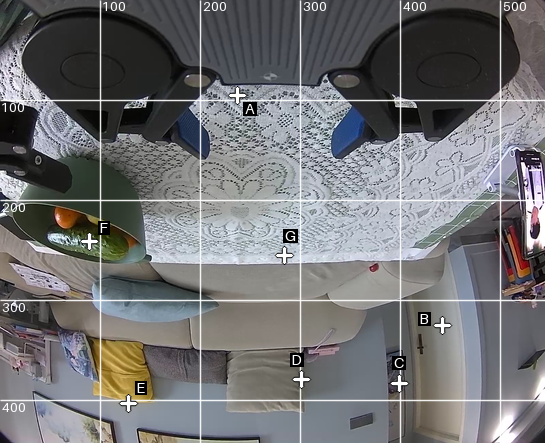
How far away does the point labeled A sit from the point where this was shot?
Its depth is about 0.20 m.
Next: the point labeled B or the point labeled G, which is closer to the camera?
The point labeled G sits closer.
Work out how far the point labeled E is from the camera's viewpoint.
I'd estimate 1.08 m.
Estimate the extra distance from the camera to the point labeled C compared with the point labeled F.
By about 1.90 m.
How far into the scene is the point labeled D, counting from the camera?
Around 1.24 m.
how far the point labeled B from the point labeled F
That's roughly 2.88 m.
